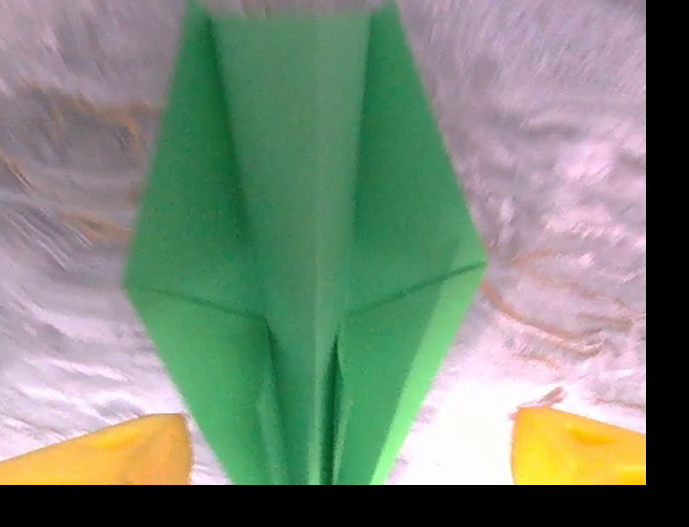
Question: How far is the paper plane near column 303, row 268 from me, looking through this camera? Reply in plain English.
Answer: 17.0 centimeters or so.

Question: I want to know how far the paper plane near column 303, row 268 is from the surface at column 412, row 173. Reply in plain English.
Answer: Roughly 4.8 centimeters.

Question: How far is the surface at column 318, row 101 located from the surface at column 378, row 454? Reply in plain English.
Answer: It comes to 10.5 centimeters.

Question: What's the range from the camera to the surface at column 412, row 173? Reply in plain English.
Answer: I'd estimate 18.5 centimeters.

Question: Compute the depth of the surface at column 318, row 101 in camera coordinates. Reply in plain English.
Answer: The surface at column 318, row 101 sits about 16.1 centimeters away.

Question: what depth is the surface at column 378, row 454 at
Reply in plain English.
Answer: Approximately 17.3 centimeters.

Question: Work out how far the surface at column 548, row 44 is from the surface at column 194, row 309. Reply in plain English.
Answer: About 15.9 centimeters, straight-line.

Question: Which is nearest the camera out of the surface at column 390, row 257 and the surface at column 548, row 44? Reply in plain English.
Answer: I'd say the surface at column 390, row 257.

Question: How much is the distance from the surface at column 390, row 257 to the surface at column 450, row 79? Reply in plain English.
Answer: It comes to 7.3 centimeters.

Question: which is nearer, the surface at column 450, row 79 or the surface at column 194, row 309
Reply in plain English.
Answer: Looks like the surface at column 194, row 309.

